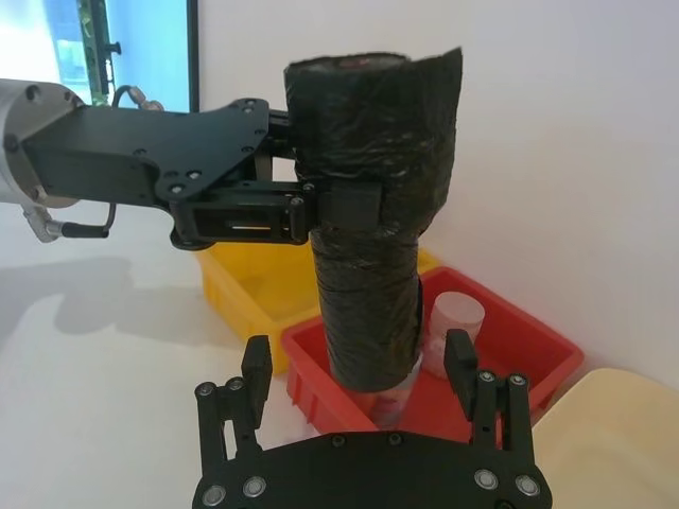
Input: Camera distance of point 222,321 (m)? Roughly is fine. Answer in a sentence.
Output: The estimated depth of point 222,321 from the camera is 0.46 metres.
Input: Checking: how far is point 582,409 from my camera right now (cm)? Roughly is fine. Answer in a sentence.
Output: From the viewpoint of this photo, point 582,409 is 38 centimetres away.
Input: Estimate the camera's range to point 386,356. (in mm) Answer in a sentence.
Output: The camera sees point 386,356 at a depth of 210 millimetres.
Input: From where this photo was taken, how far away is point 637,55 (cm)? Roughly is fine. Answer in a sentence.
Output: The depth of point 637,55 is 32 centimetres.
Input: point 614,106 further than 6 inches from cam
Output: Yes.
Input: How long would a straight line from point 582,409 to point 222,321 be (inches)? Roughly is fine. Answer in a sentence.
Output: distance from point 582,409 to point 222,321 is roughly 14 inches
